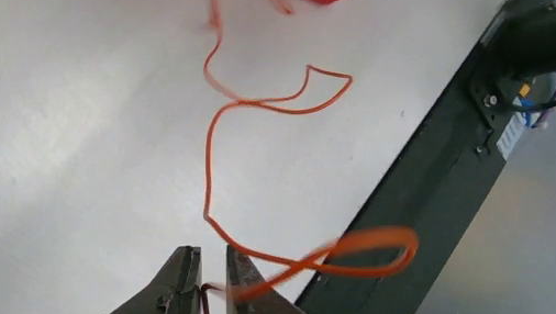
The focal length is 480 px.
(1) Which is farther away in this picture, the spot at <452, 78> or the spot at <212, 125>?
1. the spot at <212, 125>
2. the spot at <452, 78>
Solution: 2.
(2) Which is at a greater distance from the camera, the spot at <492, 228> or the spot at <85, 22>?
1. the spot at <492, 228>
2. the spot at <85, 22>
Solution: 1.
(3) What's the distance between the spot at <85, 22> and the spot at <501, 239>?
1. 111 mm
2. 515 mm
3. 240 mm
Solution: 2.
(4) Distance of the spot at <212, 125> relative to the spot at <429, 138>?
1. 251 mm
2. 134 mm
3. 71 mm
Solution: 1.
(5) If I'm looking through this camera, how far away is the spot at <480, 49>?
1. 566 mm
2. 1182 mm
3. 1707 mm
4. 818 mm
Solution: 1.
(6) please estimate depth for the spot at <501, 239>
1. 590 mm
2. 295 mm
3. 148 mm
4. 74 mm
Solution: 1.
